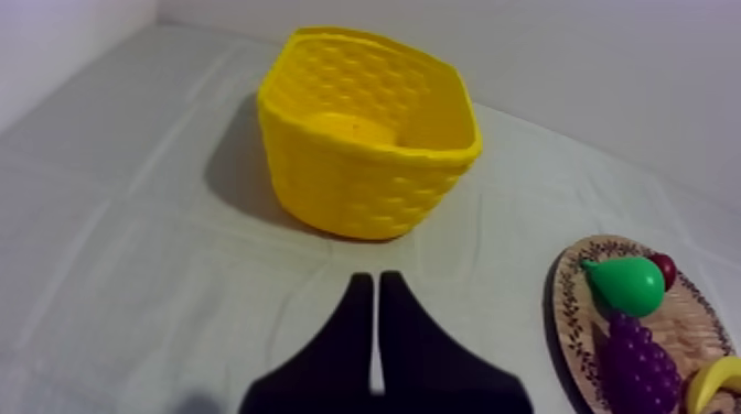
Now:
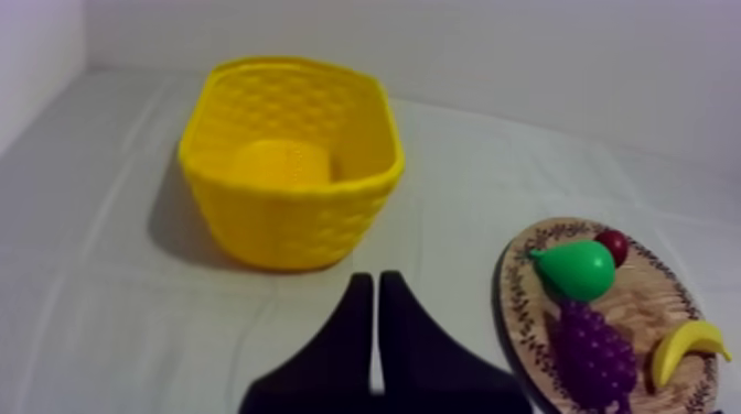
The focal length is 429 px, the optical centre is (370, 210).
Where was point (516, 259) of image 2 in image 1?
[570, 266]
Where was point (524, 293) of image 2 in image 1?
[575, 300]
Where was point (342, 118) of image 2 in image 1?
[415, 102]
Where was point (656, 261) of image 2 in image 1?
[698, 295]
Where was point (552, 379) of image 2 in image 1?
[595, 388]
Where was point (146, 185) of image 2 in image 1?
[207, 135]
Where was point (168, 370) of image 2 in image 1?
[204, 316]
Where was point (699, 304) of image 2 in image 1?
[734, 344]
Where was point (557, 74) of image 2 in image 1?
[622, 99]
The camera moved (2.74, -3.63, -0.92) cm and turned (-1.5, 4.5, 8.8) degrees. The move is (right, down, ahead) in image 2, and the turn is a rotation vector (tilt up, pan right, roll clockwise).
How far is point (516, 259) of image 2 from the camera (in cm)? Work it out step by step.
In image 1: (570, 266)
Lens distortion: too large to triangulate
Depth ≈ 45.7 cm
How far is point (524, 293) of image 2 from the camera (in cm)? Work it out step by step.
In image 1: (575, 300)
Lens distortion: too large to triangulate
Depth ≈ 42.2 cm
